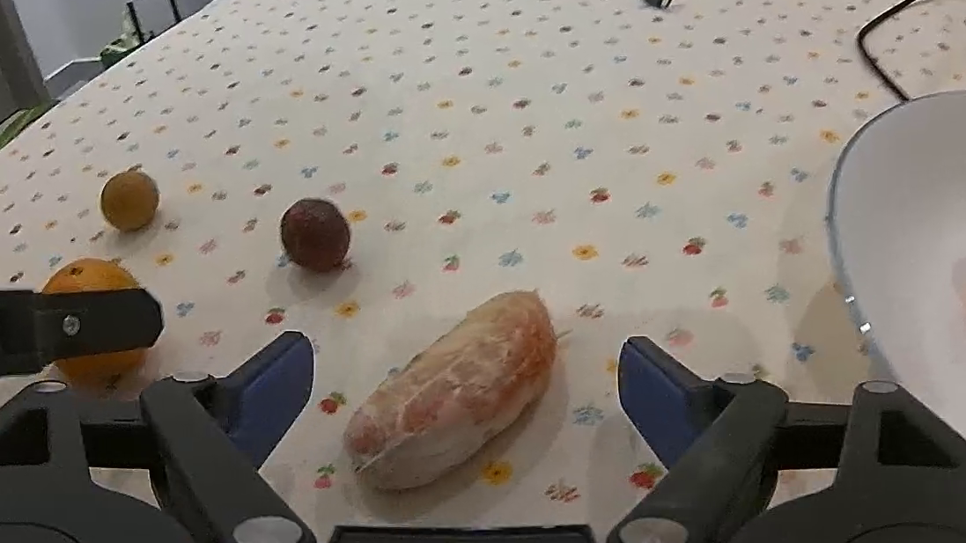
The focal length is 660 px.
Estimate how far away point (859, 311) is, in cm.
12.9
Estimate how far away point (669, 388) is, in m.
0.104
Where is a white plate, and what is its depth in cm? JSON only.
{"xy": [910, 184], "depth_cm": 18.5}
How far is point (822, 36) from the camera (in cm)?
33.5
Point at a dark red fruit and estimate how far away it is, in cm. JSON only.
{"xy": [313, 228], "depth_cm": 22.0}
